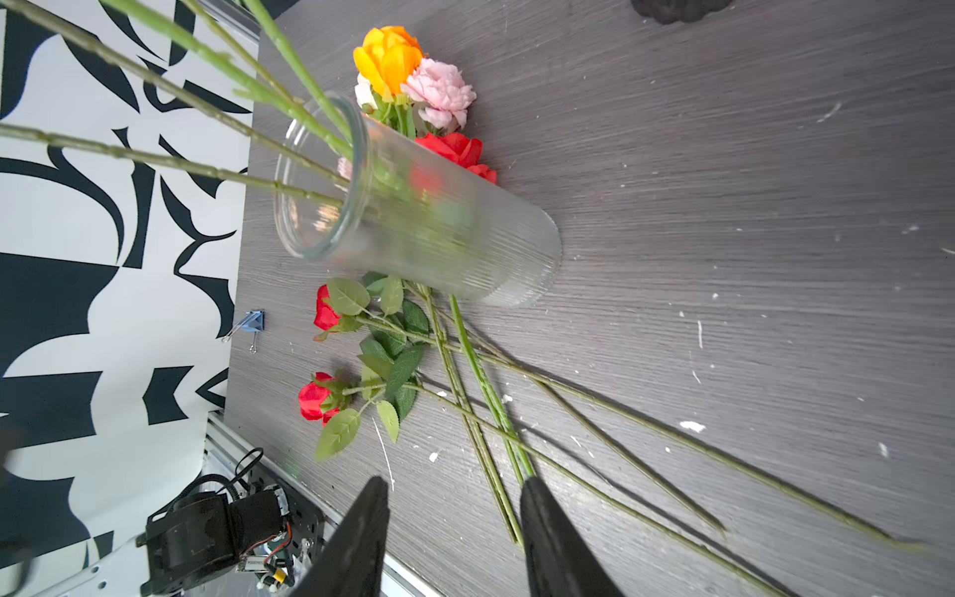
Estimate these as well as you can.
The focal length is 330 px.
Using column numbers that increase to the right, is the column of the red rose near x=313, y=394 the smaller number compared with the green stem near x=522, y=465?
yes

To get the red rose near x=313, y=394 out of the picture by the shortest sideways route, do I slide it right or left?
left

